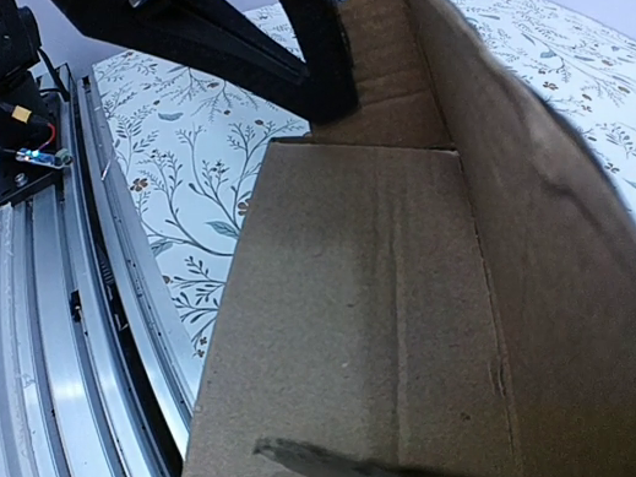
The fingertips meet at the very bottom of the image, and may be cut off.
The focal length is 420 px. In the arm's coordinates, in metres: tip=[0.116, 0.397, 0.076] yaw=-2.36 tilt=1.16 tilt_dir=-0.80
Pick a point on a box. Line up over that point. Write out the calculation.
Box: pixel (369, 324)
Going straight down, the gripper lands at: (350, 461)
Gap right in the picture ≈ 0.003 m
Gap up in the picture ≈ 0.020 m
Picture right, in the arm's axes = (cos(yaw), sin(yaw)) = (cos(-2.36), sin(-2.36)) = (-0.710, -0.704)
Picture up, in the arm's axes = (-sin(yaw), cos(yaw)) = (0.704, -0.710)
Move = gap right × picture right + gap up × picture up = 0.003 × (-0.710, -0.704) + 0.020 × (0.704, -0.710) = (0.012, -0.016) m
New position = tip + move = (0.116, 0.397) + (0.012, -0.016) = (0.128, 0.381) m
Distance to move = √(0.012² + (-0.016)²) = 0.02000 m
Lined up to begin with (within 0.02 m)? 0.02000 ≥ 0.02, so no
